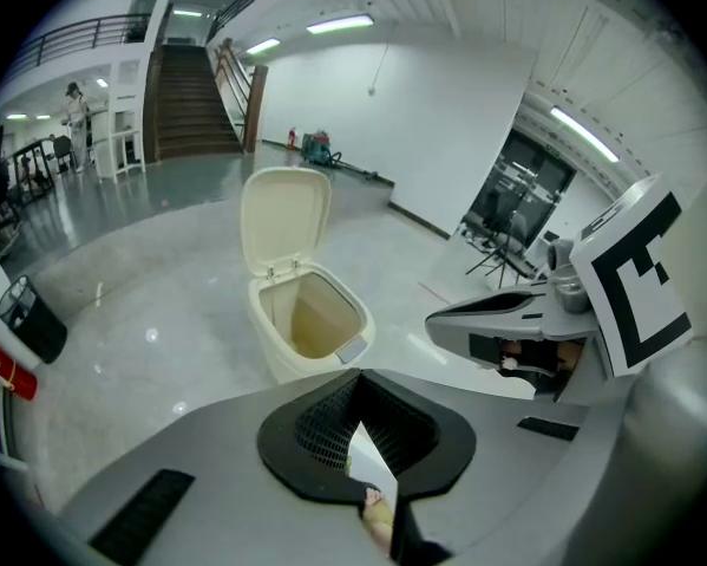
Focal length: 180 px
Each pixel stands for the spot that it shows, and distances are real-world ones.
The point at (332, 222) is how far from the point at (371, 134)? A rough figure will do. 1.8 m
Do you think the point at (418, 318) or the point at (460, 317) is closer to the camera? the point at (460, 317)
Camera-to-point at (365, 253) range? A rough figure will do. 1.3 m
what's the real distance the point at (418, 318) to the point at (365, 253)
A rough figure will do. 0.6 m
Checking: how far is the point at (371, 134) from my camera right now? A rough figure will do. 2.2 m
